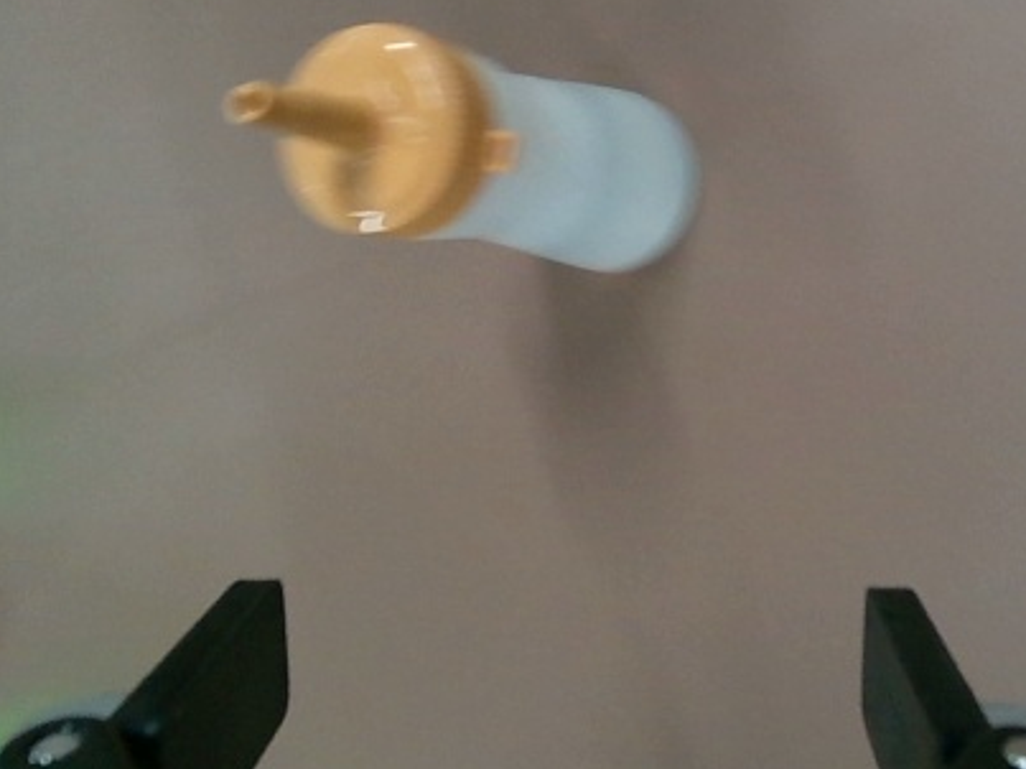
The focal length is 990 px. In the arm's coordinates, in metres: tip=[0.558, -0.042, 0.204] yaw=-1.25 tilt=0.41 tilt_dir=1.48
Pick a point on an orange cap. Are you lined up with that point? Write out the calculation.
Orange cap: pixel (390, 143)
Going straight down, the gripper lands at: (826, 436)
Offset right in the picture ~ -0.079 m
Offset up in the picture ~ 0.090 m
Picture right, in the arm's axes = (cos(yaw), sin(yaw)) = (cos(-1.25), sin(-1.25)) = (0.315, -0.949)
Picture up, in the arm's axes = (-sin(yaw), cos(yaw)) = (0.949, 0.315)
Move = offset right * picture right + offset up * picture up = -0.079 * (0.315, -0.949) + 0.090 * (0.949, 0.315) = (0.061, 0.103) m
New position = tip + move = (0.558, -0.042) + (0.061, 0.103) = (0.619, 0.061) m
Length of the move = sqrt(0.061**2 + 0.103**2) = 0.120 m
Lined up (within 0.02 m)? 0.120 >= 0.02, so no
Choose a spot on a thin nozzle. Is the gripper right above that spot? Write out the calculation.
Thin nozzle: pixel (316, 115)
Going straight down, the gripper lands at: (826, 436)
Offset right in the picture ~ -0.089 m
Offset up in the picture ~ 0.096 m
Picture right, in the arm's axes = (cos(yaw), sin(yaw)) = (cos(-1.25), sin(-1.25)) = (0.315, -0.949)
Picture up, in the arm's axes = (-sin(yaw), cos(yaw)) = (0.949, 0.315)
Move = offset right * picture right + offset up * picture up = -0.089 * (0.315, -0.949) + 0.096 * (0.949, 0.315) = (0.063, 0.115) m
New position = tip + move = (0.558, -0.042) + (0.063, 0.115) = (0.621, 0.073) m
Length of the move = sqrt(0.063**2 + 0.115**2) = 0.131 m
Lined up (within 0.02 m)? 0.131 >= 0.02, so no
